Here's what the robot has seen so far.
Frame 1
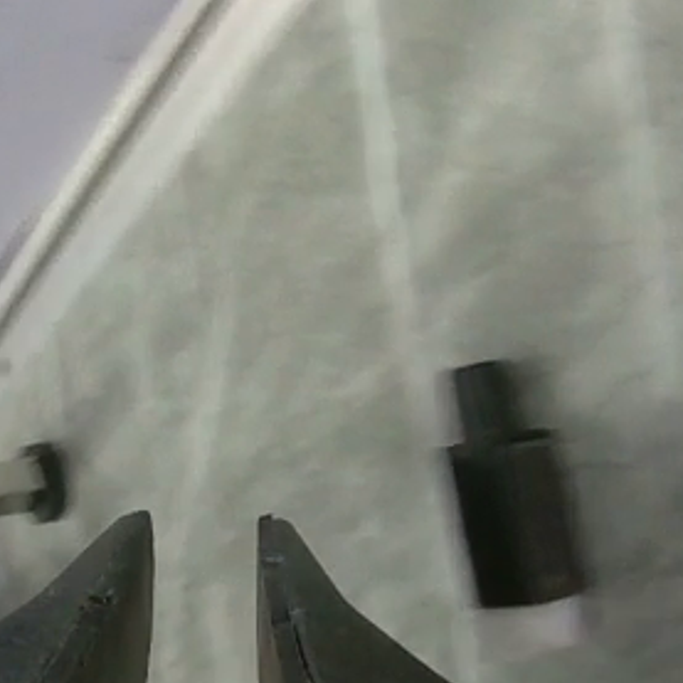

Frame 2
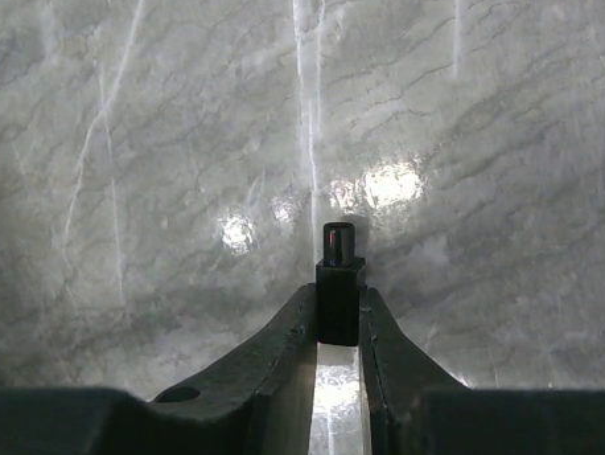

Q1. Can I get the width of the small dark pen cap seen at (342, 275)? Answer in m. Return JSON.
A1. {"value_m": 0.013}

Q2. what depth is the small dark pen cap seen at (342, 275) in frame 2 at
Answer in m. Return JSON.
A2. {"value_m": 0.140}

